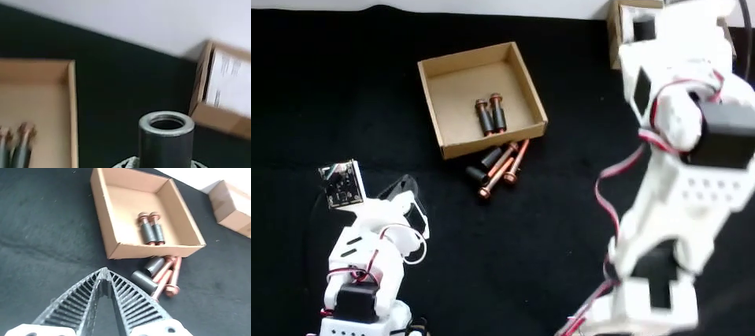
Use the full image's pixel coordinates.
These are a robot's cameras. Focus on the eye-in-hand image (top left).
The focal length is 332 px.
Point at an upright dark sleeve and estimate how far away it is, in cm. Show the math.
Location: (164, 138)
Edge pixels: (140, 166), (190, 166)
Apparent size = 190 - 140 = 50 px
Actual size ≈ 1.9 cm
Distance from the camera = focal length * actual size / apparent size = 332 * 1.9 / 50 = 12.6 cm
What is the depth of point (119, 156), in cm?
41.2
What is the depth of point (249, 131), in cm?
45.9
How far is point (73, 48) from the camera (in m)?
0.481
